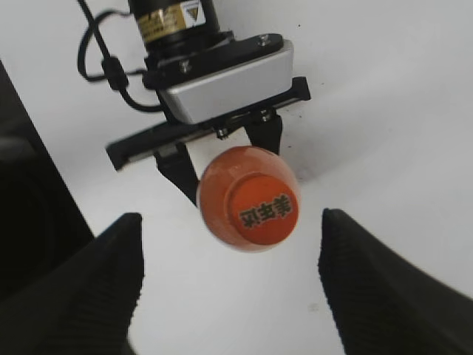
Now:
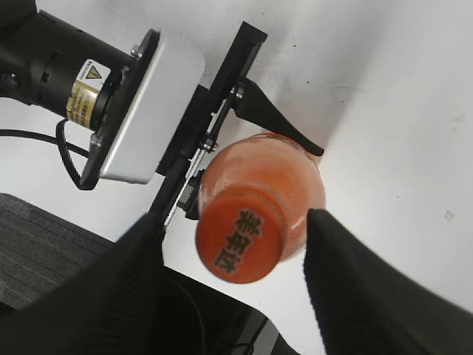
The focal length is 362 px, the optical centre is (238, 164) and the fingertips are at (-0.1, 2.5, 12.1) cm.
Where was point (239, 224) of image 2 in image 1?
[276, 202]
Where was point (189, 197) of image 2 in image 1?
[169, 155]
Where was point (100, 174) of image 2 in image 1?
[168, 90]
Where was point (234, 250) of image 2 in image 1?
[261, 215]
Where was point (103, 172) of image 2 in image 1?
[171, 91]
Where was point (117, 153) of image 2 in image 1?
[194, 88]
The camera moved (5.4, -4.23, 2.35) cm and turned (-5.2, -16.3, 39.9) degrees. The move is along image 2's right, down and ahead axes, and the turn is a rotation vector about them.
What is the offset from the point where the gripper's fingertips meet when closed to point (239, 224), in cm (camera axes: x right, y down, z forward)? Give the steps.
In image 1: (276, 202)
Lens distortion: small
Without the rotation = (276, 202) rotated by (5.2, 16.3, -39.9) degrees = (383, 101)
Disparity in x = 383 - 239 = 144 px
Pixels from centre = 383 - 238 = 145 px
Depth = (focal length × move right - pixels from centre × move ahead) / disparity = (362 × 5.4 - 145 × 2.35) / 144 = (1954.8 - 340.75) / 144 = 1614.05 / 144 = 11.2 cm
Right of the camera = (x - centre x) × depth / focal length = (239 - 238) × 11.2 / 362 = 0.0 cm
Down from the camera = (y - centre y) × depth / focal length = (224 - 164) × 11.2 / 362 = 1.9 cm
From the fingertips = (right, down, depth) - fingertips = (0.0, 1.9, 11.2) - (-0.1, 2.5, 12.1) = (0.1, -0.6, -0.9) cm
Between the fingers? yes
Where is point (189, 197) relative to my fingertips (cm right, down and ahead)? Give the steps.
In image 1: (169, 155)
Lens distortion: small
Without the rotation = (169, 155) rotated by (5.2, 16.3, -39.9) degrees = (264, 136)
Disparity in x = 264 - 189 = 75 px
Pixels from centre = 264 - 238 = 26 px
Depth = (focal length × move right - pixels from centre × move ahead) / disparity = (362 × 5.4 - 26 × 2.35) / 75 = (1954.8 - 61.1) / 75 = 1893.7 / 75 = 25.2 cm
Right of the camera = (x - centre x) × depth / focal length = (189 - 238) × 25.2 / 362 = -3.4 cm
Down from the camera = (y - centre y) × depth / focal length = (197 - 164) × 25.2 / 362 = 2.3 cm
From the fingertips = (right, down, depth) - fingertips = (-3.4, 2.3, 25.2) - (-0.1, 2.5, 12.1) = (-3.3, -0.2, 13.1) cm
Between the fingers? no
